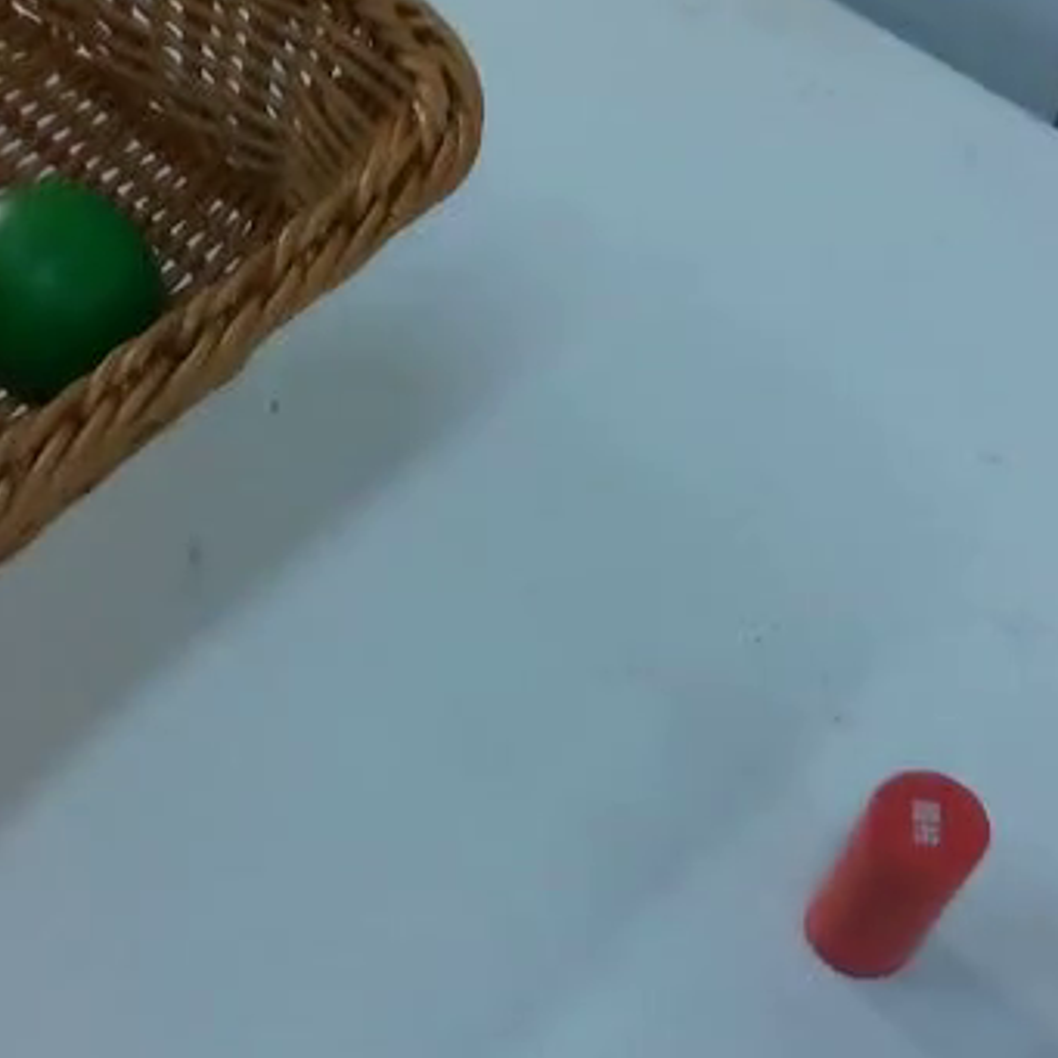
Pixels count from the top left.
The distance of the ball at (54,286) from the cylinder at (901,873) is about 246 millimetres.
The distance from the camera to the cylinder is 447 millimetres.
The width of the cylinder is 27 millimetres.
